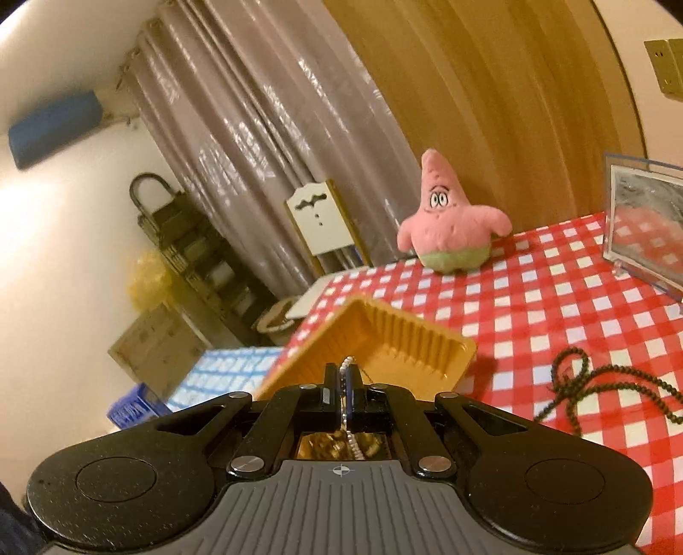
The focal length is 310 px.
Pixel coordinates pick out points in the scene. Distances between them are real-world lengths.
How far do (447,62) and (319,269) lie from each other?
5.060ft

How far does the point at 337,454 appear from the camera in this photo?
1.242 feet

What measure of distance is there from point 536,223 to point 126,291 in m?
2.192

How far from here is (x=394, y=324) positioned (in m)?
0.466

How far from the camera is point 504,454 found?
56mm

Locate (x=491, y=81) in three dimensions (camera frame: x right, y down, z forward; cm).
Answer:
(27.8, -39.6, 44.4)

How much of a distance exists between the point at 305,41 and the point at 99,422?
8.096ft

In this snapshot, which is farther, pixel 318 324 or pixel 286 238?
pixel 286 238

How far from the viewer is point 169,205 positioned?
2.073m

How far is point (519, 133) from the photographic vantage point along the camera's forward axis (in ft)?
1.591

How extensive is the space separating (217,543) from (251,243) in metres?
2.306

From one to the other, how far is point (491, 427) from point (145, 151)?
8.901 feet

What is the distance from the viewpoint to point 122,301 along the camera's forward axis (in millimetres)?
1741

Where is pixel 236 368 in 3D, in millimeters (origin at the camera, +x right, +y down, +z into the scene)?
(-473, 328, 1366)

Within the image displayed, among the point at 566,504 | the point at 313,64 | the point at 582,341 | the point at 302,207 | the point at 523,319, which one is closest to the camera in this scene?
the point at 566,504

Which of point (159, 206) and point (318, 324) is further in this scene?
point (159, 206)

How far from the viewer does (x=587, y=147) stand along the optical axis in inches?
16.94

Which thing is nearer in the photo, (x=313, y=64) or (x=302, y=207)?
(x=313, y=64)

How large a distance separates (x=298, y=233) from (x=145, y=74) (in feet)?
5.642

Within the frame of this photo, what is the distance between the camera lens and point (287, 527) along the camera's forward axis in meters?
0.040

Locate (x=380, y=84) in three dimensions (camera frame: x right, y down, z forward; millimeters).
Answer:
(78, -422, 535)

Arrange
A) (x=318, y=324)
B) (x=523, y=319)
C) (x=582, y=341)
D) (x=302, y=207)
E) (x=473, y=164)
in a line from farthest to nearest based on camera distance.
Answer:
(x=302, y=207) → (x=318, y=324) → (x=473, y=164) → (x=523, y=319) → (x=582, y=341)

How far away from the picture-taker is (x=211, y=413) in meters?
0.077
